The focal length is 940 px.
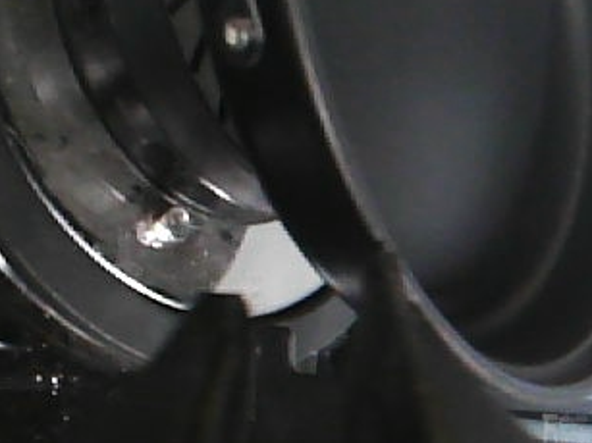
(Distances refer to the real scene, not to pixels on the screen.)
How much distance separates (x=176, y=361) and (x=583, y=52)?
18.0 cm

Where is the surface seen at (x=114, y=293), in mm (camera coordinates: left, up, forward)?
(36, -14, 192)

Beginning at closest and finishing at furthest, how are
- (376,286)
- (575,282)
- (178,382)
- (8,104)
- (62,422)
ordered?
(178,382) → (376,286) → (8,104) → (62,422) → (575,282)

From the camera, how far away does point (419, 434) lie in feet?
0.28

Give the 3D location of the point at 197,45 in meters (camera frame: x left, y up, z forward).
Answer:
(0.018, 0.033, 0.173)

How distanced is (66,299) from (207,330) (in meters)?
0.09

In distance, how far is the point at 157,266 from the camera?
0.655 feet

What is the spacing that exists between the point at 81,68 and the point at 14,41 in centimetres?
1.4

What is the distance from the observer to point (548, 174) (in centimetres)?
23.4

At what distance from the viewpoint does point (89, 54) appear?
0.598ft

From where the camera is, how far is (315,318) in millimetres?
242

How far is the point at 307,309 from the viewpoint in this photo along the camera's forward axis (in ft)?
0.79

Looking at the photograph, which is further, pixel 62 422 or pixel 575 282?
pixel 575 282

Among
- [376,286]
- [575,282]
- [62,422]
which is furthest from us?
[575,282]

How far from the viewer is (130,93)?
184 millimetres

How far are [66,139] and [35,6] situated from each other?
0.03 meters

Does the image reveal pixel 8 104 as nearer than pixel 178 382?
No

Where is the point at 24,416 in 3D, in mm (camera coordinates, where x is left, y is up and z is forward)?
(52, -37, 188)

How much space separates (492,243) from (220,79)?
0.10 m

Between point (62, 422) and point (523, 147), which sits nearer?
point (62, 422)

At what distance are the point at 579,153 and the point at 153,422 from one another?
0.18m

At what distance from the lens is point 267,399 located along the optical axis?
231 mm

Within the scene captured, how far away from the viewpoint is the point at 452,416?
0.09 meters
